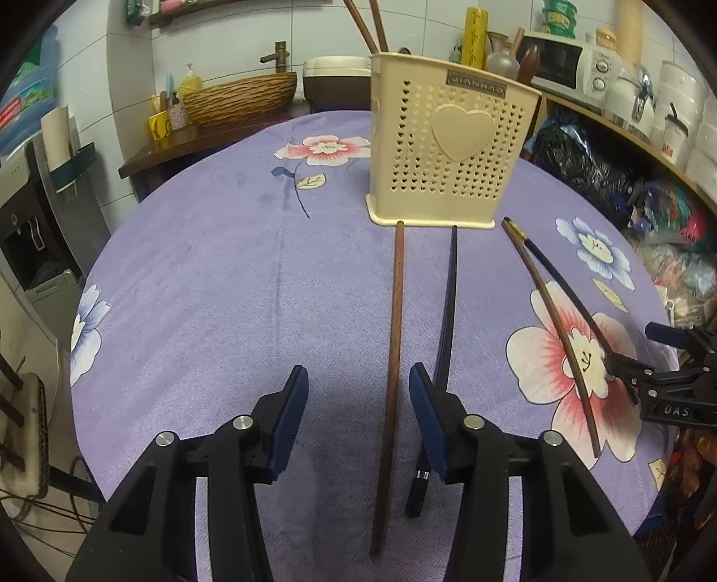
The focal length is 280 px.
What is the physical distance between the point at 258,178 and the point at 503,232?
0.979ft

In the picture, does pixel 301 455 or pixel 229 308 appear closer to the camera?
pixel 301 455

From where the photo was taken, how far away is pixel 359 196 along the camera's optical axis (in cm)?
28.1

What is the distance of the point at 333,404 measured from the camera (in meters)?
0.137

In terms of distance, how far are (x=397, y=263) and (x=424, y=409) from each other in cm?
13.4

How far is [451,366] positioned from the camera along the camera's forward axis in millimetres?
154

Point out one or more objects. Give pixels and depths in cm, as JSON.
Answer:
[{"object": "long black chopstick", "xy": [449, 305], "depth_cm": 18.6}, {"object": "purple flower-printed cloth", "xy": [215, 287], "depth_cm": 18.7}, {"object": "raised heart", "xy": [448, 148], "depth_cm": 18.9}, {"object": "long reddish-brown wooden chopstick", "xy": [395, 340], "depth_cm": 16.5}]

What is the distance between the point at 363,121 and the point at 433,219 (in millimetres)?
397

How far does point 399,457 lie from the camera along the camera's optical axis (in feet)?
0.391

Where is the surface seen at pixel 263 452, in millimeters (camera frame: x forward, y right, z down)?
(68, -28, 44)

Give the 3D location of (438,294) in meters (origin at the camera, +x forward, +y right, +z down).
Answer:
(0.192, 0.057, -0.004)

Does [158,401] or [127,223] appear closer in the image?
[158,401]

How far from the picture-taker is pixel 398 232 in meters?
0.235

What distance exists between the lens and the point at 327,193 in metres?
0.283

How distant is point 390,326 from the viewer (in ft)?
0.565

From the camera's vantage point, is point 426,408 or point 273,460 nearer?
point 273,460

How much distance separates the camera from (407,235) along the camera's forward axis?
0.779 ft

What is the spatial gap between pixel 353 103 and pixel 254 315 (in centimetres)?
72.0
